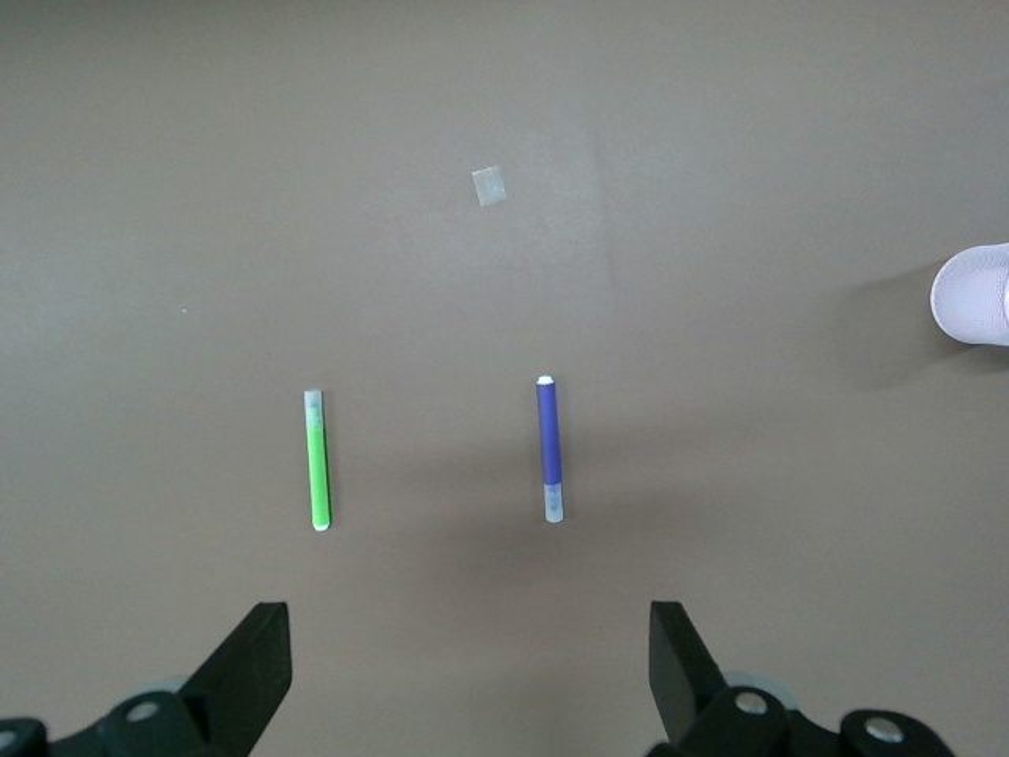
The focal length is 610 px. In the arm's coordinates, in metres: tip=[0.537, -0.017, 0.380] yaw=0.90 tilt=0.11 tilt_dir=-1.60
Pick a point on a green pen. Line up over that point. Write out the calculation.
Green pen: at (312, 398)
Going straight down, the gripper lands at: (536, 387)
Offset right in the picture ≈ -0.204 m
Offset up in the picture ≈ -0.006 m
Picture right, in the arm's axes = (cos(yaw), sin(yaw)) = (cos(0.90), sin(0.90)) = (0.622, 0.783)
Picture up, in the arm's axes = (-sin(yaw), cos(yaw)) = (-0.783, 0.622)
Move = offset right · picture right + offset up · picture up = -0.204 · (0.622, 0.783) + (-0.006) · (-0.783, 0.622) = (-0.122, -0.163) m
Goal = tip + move = (0.537, -0.017) + (-0.122, -0.163) = (0.415, -0.180) m
Distance to move = √((-0.122)² + (-0.163)²) = 0.204 m
Lined up before the move (within 0.02 m)? 0.204 ≥ 0.02, so no
